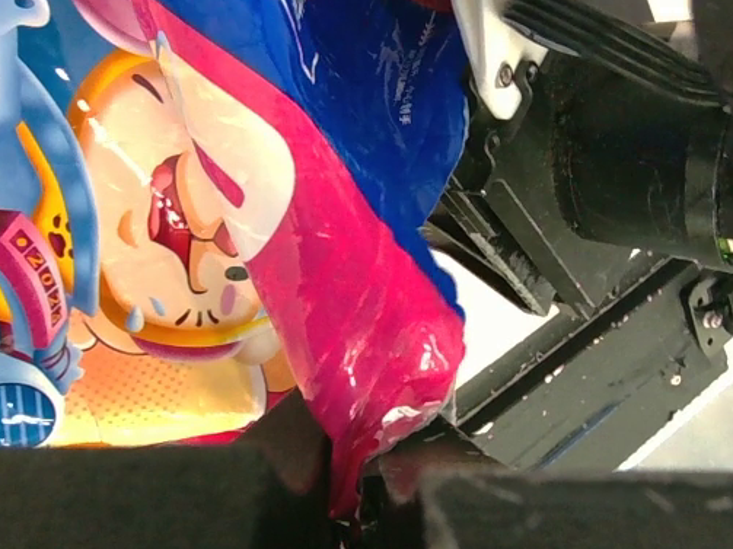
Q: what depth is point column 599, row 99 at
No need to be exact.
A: 15 cm
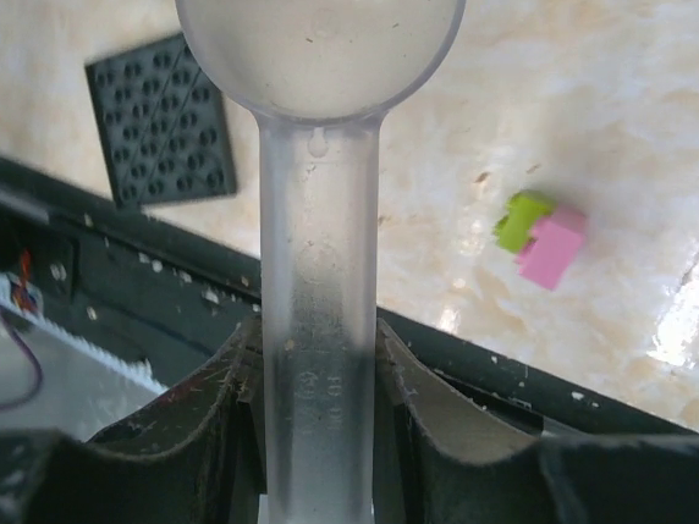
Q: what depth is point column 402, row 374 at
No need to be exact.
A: 10 cm
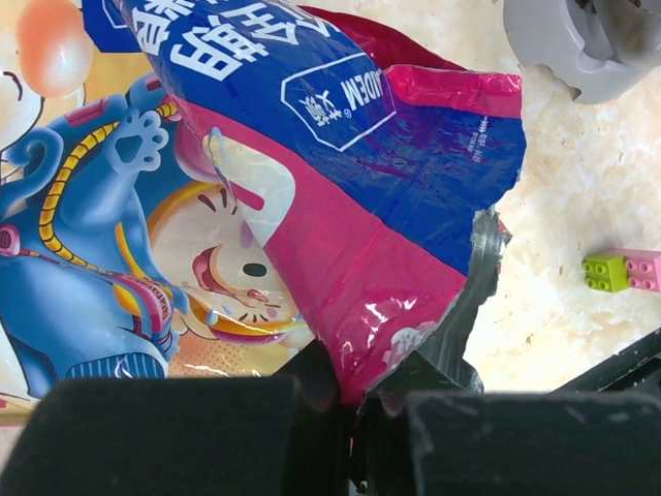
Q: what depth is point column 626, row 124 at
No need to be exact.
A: 43 cm
